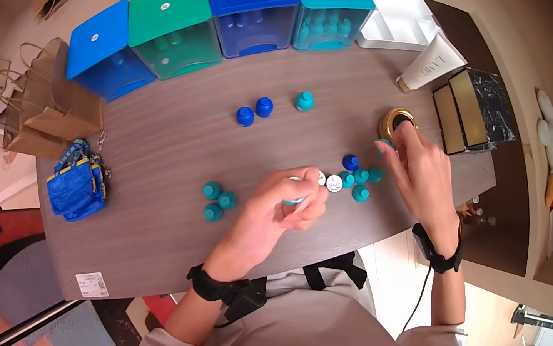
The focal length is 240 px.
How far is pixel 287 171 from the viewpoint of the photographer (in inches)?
9.57

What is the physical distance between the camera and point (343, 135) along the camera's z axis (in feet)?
1.212

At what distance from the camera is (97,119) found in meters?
0.330

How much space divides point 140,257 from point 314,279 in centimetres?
32.1

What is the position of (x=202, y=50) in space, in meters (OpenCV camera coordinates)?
(-0.122, -0.213, 0.355)

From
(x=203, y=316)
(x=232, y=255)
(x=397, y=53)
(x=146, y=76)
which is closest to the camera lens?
(x=232, y=255)

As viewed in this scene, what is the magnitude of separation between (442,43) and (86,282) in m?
0.729

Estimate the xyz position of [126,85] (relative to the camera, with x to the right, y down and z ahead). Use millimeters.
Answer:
(-262, -160, 338)

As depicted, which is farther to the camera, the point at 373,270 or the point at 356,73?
the point at 373,270

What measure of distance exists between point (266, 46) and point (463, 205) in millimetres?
955

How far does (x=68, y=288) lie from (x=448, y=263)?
0.681 metres

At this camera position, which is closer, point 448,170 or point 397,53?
point 448,170

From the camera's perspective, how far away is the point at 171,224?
334 mm

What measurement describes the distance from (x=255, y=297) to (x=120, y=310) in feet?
2.178

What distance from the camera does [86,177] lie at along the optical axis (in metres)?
0.294

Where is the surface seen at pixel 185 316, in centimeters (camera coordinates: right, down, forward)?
(-12.4, 19.9, 26.7)

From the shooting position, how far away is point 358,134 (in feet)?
1.219

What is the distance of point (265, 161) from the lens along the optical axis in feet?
1.158

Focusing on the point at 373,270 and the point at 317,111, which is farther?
the point at 373,270

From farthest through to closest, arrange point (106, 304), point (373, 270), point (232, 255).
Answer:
point (373, 270) → point (106, 304) → point (232, 255)

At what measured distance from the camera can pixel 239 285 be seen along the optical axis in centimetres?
26.5

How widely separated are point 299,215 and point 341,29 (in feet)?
1.101

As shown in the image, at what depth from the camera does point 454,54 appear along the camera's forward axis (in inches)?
9.34
